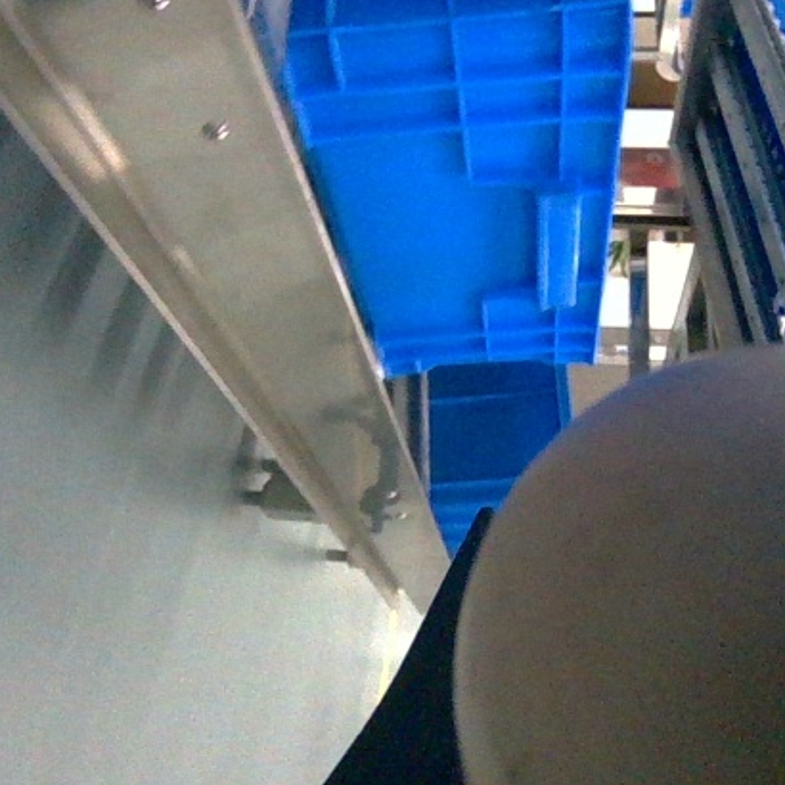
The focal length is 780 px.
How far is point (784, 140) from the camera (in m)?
0.978
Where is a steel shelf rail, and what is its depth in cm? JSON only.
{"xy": [119, 39], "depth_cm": 25.0}
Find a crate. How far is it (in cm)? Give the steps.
Pixel: (460, 31)
Edges: (299, 126), (619, 126)
Size in the image = 619 − 299 = 320 px
True size ≈ 15.1 cm
Depth = focal length × true size / size in the image = 780 × 15.1 / 320 = 36.8 cm
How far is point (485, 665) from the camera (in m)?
0.079
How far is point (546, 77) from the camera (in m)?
0.344
